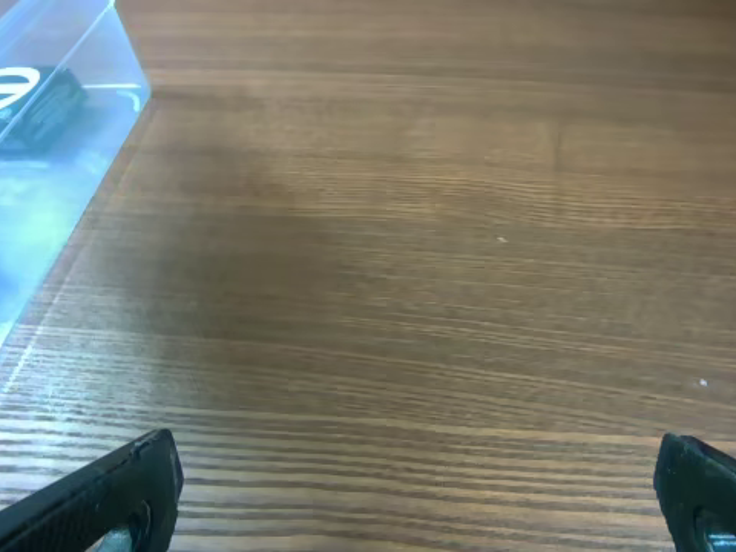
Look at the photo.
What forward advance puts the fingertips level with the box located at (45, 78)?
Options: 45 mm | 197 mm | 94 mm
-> 197 mm
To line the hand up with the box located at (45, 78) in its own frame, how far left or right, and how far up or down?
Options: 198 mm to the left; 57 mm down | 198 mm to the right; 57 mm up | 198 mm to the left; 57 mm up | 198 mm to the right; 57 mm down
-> 198 mm to the left; 57 mm up
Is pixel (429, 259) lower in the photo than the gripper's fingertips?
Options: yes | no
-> no
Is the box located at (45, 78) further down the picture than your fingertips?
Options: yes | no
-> no
